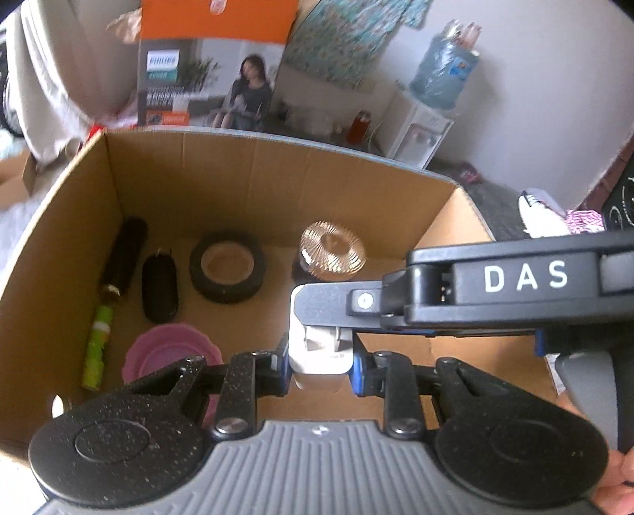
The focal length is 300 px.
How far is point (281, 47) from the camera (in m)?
0.672
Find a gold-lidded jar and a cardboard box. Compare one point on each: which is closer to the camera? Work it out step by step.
Gold-lidded jar: at (331, 254), depth ≈ 24.2 cm
Cardboard box: at (190, 183), depth ≈ 21.9 cm
Comparison: 21.9 < 24.2
Closer: cardboard box
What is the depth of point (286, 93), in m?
1.355
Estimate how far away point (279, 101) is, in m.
1.387
